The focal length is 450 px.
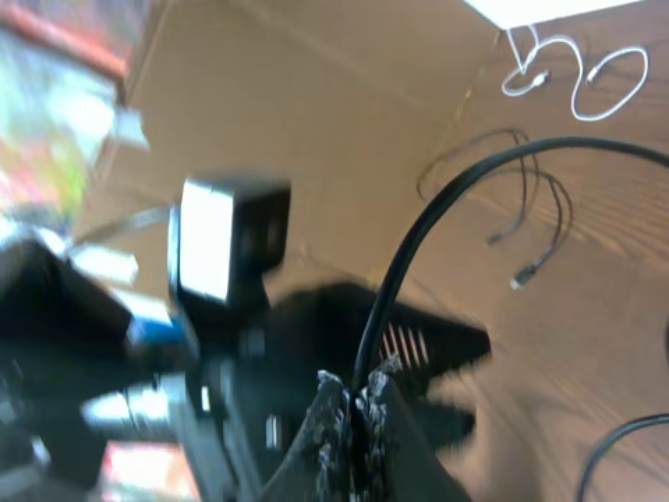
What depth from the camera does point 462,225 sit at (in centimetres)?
81.8

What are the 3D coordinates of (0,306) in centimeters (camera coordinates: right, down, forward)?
(-13.1, 2.2, 18.2)

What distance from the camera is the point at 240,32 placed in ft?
2.606

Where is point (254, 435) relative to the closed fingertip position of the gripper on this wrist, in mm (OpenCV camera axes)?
(-31, 28, 60)

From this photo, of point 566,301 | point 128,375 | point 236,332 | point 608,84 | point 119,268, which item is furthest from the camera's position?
point 119,268

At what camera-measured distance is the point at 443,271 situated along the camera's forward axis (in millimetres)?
820

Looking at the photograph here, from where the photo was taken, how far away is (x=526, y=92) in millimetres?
782

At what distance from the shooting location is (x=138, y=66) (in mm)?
770

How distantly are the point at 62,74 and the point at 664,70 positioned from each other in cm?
94.3

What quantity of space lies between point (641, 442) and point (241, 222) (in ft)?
1.579

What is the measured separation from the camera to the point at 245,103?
0.835 meters

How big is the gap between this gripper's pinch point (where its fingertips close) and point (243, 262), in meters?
0.095

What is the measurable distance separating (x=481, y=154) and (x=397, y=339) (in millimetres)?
723

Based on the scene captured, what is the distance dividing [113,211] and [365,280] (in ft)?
1.726

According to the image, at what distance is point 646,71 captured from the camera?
57.8 cm

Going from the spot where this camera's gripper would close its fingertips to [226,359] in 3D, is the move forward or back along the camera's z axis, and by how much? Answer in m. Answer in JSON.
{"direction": "forward", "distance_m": 0.078}

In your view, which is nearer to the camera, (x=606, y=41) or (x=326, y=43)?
(x=606, y=41)

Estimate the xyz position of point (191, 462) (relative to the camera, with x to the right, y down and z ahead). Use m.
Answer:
(-0.052, 0.077, 0.167)

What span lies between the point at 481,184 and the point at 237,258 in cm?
71.3

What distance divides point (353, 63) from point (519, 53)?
1.034ft

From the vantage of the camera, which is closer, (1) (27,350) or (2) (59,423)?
(1) (27,350)

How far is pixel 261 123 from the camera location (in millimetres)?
852

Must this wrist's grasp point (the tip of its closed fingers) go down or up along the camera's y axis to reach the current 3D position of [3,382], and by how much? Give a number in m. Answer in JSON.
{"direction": "down", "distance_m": 0.020}

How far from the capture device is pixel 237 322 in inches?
7.56

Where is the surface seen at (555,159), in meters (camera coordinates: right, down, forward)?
(0.335, -0.138, 0.669)

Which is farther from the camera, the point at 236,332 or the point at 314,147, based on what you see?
the point at 314,147

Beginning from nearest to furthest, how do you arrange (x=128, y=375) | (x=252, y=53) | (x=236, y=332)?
(x=236, y=332) < (x=128, y=375) < (x=252, y=53)
